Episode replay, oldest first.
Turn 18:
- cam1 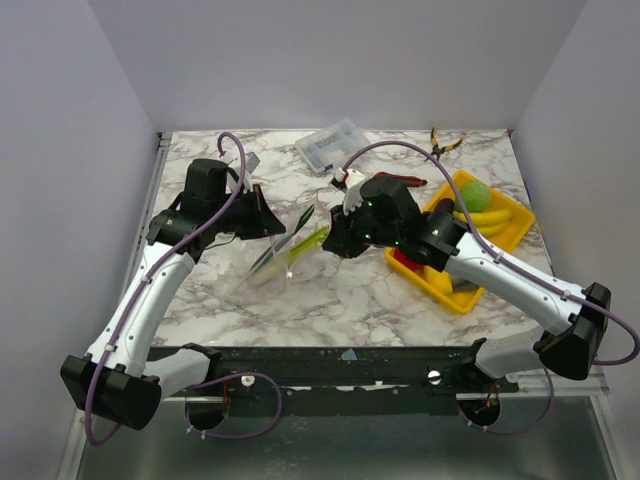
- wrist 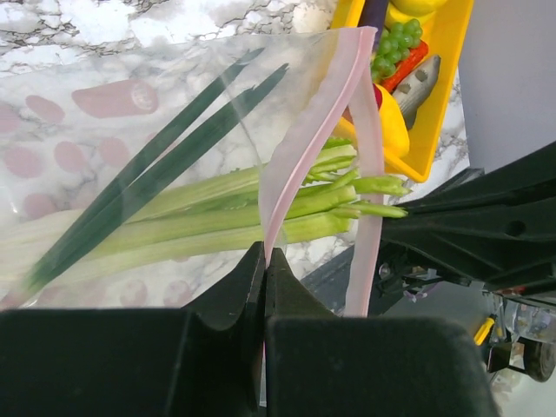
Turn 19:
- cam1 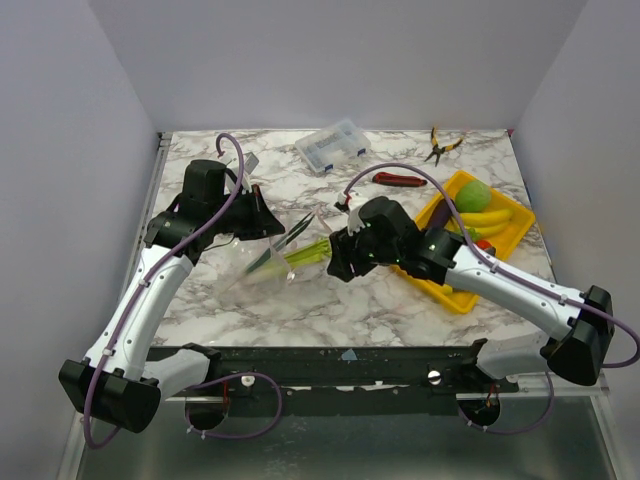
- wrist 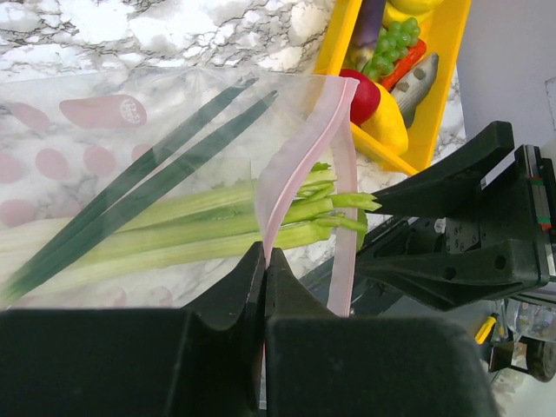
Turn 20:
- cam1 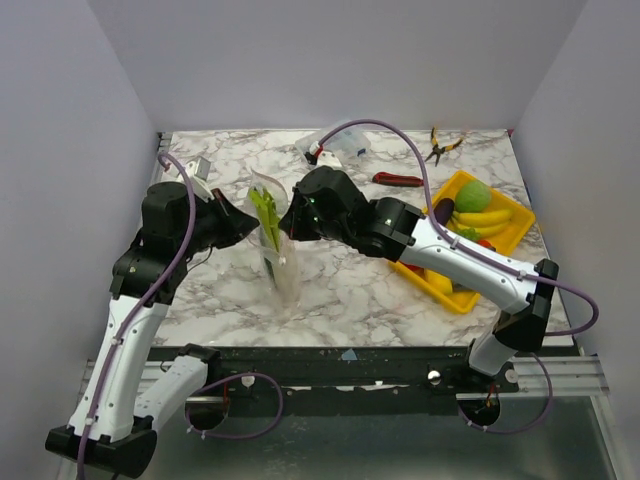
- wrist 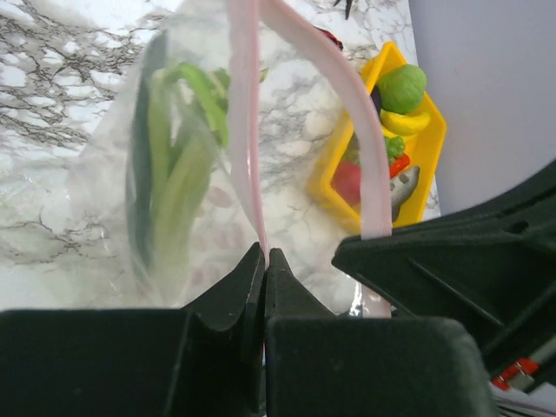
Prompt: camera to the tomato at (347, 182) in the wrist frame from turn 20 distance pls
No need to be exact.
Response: 53cm

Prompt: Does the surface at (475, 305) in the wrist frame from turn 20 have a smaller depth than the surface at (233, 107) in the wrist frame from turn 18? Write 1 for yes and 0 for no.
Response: 1

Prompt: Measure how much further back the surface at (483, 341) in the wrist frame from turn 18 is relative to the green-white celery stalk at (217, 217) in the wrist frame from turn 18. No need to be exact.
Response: 60cm

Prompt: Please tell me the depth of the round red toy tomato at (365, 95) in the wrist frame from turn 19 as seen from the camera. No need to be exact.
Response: 43cm

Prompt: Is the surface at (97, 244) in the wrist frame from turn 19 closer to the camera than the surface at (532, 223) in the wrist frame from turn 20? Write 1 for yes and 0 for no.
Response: 0

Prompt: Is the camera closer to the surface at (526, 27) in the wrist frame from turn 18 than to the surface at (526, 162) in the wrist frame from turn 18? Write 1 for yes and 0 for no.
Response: 0

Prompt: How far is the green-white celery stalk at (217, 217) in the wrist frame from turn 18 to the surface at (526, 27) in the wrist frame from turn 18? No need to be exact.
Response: 70cm

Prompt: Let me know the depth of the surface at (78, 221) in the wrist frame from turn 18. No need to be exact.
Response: 32cm

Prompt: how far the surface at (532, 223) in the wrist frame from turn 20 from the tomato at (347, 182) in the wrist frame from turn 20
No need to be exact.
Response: 40cm

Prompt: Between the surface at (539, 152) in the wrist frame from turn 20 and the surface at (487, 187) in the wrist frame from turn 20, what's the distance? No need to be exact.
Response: 12cm

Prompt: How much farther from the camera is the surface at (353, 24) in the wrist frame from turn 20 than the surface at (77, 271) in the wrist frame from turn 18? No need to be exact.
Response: 37cm

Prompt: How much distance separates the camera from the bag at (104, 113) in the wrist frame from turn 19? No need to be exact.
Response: 33cm

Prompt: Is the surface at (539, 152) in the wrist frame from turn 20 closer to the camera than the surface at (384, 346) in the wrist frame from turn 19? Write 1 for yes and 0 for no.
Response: 0

